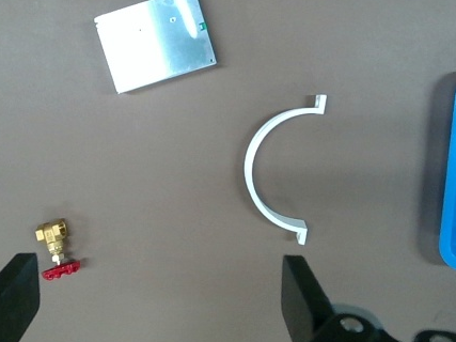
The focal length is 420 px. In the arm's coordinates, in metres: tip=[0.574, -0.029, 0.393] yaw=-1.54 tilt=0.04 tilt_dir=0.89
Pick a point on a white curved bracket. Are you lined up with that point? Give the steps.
White curved bracket: at (249, 167)
Where the gripper would land: (187, 148)
Gap right in the picture ≈ 0.080 m
Gap up in the picture ≈ -0.023 m
Picture right, in the arm's axes = (cos(yaw), sin(yaw)) = (cos(-1.54), sin(-1.54)) = (0.031, -1.000)
Picture up, in the arm's axes = (-sin(yaw), cos(yaw)) = (1.000, 0.031)
Move = gap right * picture right + gap up * picture up = 0.080 * (0.031, -1.000) + (-0.023) * (1.000, 0.031) = (-0.021, -0.081) m
Goal = tip + move = (0.574, -0.029) + (-0.021, -0.081) = (0.553, -0.110) m
Length of the move = sqrt((-0.021)^2 + (-0.081)^2) = 0.084 m
Lined up (within 0.02 m)? 0.084 >= 0.02, so no
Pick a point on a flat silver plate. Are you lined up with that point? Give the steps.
Flat silver plate: at (157, 40)
Where the gripper would land: (187, 148)
Gap right in the picture ≈ -0.034 m
Gap up in the picture ≈ 0.141 m
Picture right, in the arm's axes = (cos(yaw), sin(yaw)) = (cos(-1.54), sin(-1.54)) = (0.031, -1.000)
Picture up, in the arm's axes = (-sin(yaw), cos(yaw)) = (1.000, 0.031)
Move = gap right * picture right + gap up * picture up = -0.034 * (0.031, -1.000) + 0.141 * (1.000, 0.031) = (0.140, 0.038) m
Goal = tip + move = (0.574, -0.029) + (0.140, 0.038) = (0.714, 0.009) m
Length of the move = sqrt(0.140^2 + 0.038^2) = 0.145 m
Lined up (within 0.02 m)? 0.145 >= 0.02, so no
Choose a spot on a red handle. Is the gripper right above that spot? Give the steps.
Red handle: at (62, 270)
Where the gripper would land: (187, 148)
Gap right in the picture ≈ -0.171 m
Gap up in the picture ≈ -0.160 m
Picture right, in the arm's axes = (cos(yaw), sin(yaw)) = (cos(-1.54), sin(-1.54)) = (0.031, -1.000)
Picture up, in the arm's axes = (-sin(yaw), cos(yaw)) = (1.000, 0.031)
Move = gap right * picture right + gap up * picture up = -0.171 * (0.031, -1.000) + (-0.160) * (1.000, 0.031) = (-0.165, 0.166) m
Goal = tip + move = (0.574, -0.029) + (-0.165, 0.166) = (0.409, 0.137) m
Length of the move = sqrt((-0.165)^2 + 0.166^2) = 0.234 m
Lined up (within 0.02 m)? 0.234 >= 0.02, so no
